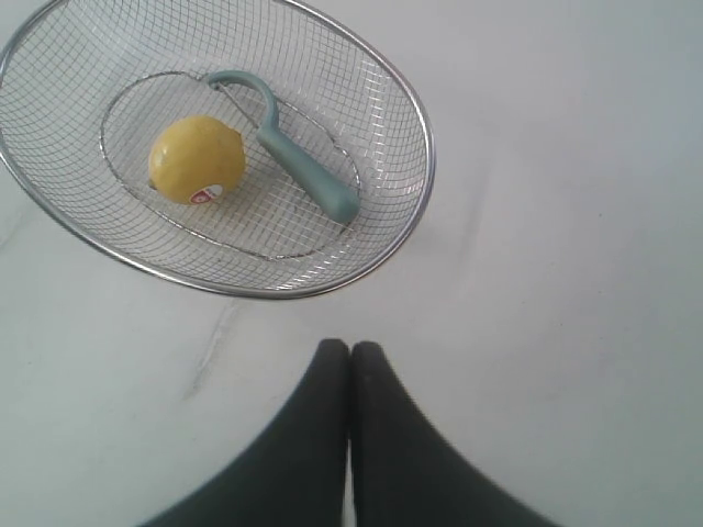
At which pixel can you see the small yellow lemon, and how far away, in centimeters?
(196, 161), 35.8 centimeters

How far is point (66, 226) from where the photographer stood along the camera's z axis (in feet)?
1.082

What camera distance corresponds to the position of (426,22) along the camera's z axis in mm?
463

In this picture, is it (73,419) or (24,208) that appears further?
(24,208)

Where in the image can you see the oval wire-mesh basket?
(423, 165)

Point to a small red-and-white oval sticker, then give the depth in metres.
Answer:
[205, 194], 0.371 metres

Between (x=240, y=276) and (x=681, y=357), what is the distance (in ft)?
0.985

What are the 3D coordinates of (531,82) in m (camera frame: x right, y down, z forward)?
(0.145, -0.125, 0.437)

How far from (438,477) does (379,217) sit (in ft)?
1.042

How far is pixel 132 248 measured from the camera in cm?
38.2

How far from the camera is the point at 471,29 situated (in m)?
0.459

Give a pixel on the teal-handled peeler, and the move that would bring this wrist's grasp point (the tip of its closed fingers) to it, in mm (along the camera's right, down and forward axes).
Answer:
(294, 159), offset (-42, -92, 281)

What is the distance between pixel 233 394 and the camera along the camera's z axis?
0.360 metres

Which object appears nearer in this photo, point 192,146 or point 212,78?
point 192,146

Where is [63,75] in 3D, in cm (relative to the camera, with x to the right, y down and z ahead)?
(-21.7, -12.4, 41.4)

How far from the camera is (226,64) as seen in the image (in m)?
0.446

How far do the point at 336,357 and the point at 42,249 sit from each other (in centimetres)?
37.1

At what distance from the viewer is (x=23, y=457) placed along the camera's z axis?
351 mm

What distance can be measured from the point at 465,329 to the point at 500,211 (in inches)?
3.67

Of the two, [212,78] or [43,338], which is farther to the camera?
[212,78]

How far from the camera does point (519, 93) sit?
43.4 centimetres
